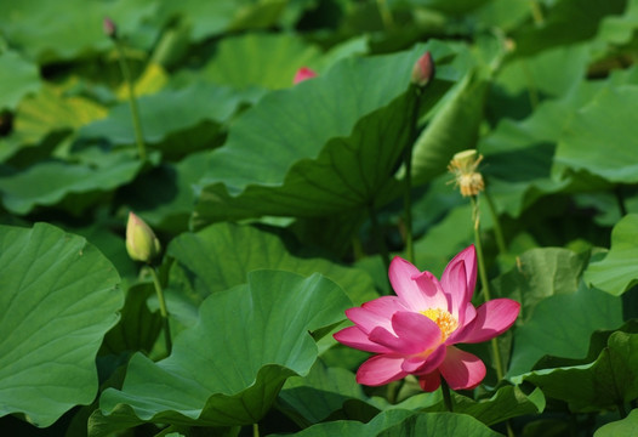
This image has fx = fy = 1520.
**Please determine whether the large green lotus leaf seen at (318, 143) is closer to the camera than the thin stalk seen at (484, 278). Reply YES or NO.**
NO

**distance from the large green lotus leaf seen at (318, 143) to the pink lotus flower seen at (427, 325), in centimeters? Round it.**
Estimated: 73 centimeters.

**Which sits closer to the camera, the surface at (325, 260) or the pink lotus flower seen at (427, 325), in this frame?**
The closer one is the pink lotus flower seen at (427, 325).

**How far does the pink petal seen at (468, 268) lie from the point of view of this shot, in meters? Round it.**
The pink petal seen at (468, 268) sits about 1.68 meters away.

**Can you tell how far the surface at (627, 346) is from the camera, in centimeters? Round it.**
Approximately 170 centimeters.

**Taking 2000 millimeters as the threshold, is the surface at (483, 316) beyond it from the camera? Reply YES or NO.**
NO

